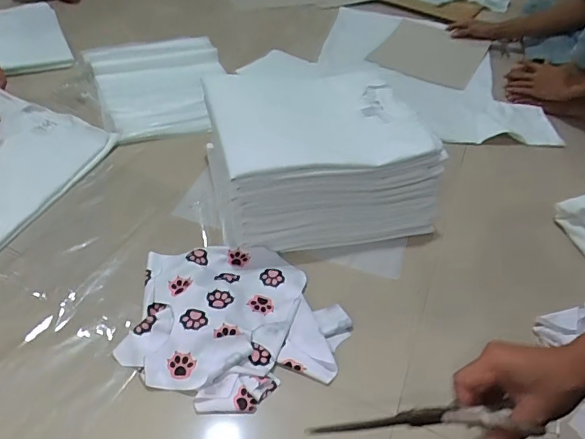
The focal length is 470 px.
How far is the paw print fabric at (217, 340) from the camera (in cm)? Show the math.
Edge pixels: (125, 336), (347, 336)
Actual size ≈ 31.9 cm
Size in pixels = 347 − 125 = 222 px
Distance = focal length × actual size ÷ size in pixels = 470 × 31.9 ÷ 222 = 67.5 cm
